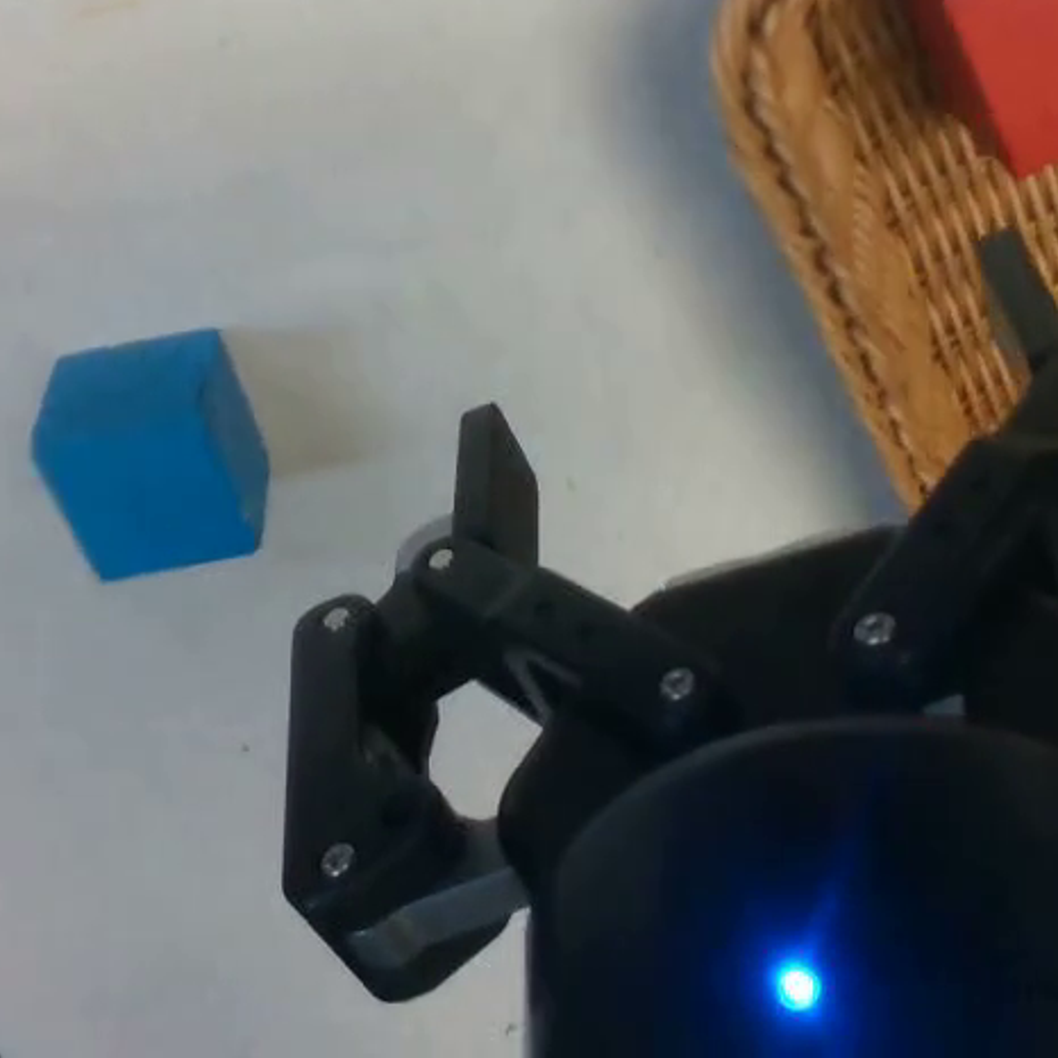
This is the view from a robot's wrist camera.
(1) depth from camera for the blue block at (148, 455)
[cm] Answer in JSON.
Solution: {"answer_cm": 37.7}
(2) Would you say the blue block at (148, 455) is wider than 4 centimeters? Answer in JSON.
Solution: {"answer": true}
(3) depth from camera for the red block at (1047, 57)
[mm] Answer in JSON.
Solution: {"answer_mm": 310}
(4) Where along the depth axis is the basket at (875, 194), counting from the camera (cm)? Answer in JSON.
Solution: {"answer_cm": 38.2}
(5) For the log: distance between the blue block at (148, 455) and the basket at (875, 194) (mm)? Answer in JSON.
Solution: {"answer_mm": 212}
